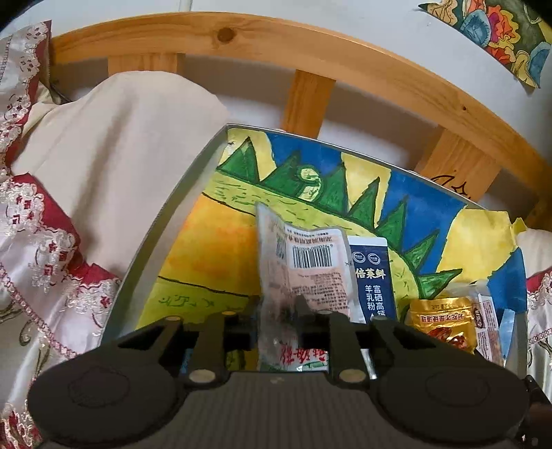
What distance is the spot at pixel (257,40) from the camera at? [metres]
0.211 m.

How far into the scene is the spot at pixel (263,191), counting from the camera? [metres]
0.239 m.

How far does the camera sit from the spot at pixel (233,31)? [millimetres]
205 mm.

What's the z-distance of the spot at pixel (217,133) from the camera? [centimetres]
22.9 cm.

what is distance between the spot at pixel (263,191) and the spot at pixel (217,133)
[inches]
2.9 in.

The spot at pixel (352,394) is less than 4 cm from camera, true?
Nope.

